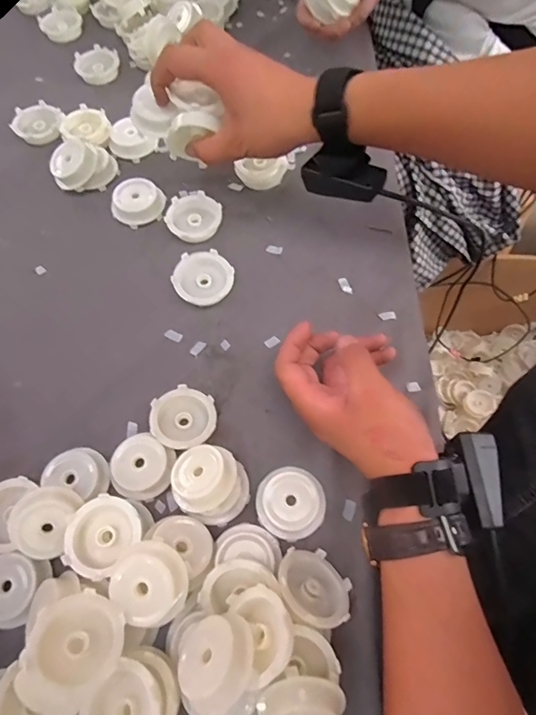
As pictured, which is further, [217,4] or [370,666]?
[217,4]

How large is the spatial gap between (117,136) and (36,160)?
4.02 inches

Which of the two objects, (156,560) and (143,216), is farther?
(143,216)

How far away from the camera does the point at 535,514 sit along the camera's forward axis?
0.39 metres

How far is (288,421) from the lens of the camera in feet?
1.29

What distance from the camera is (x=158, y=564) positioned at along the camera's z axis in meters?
0.29

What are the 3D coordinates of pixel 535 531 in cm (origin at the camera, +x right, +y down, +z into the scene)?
(23.8, 15.5, 39.1)

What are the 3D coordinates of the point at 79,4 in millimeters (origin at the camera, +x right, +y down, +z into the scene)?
(-275, -515, 642)

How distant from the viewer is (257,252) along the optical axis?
18.16 inches

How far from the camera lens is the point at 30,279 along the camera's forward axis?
45.5cm

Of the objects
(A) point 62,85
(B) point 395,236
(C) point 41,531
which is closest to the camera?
(C) point 41,531

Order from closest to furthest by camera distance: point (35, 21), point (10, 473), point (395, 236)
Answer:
point (10, 473) < point (395, 236) < point (35, 21)

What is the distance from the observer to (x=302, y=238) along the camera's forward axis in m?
0.47

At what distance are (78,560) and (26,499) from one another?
0.199 ft

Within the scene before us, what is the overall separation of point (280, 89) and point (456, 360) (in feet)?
2.64

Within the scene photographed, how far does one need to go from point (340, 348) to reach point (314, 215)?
21.0cm

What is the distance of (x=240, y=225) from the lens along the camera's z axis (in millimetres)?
480

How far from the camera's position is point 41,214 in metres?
0.48

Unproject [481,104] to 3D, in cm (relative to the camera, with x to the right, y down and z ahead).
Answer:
(14.8, -17.5, 30.3)

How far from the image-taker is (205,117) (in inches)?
14.75

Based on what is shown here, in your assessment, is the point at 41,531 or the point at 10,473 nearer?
the point at 41,531

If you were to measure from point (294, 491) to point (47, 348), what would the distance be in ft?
0.91

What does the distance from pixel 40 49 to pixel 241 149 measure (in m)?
0.46
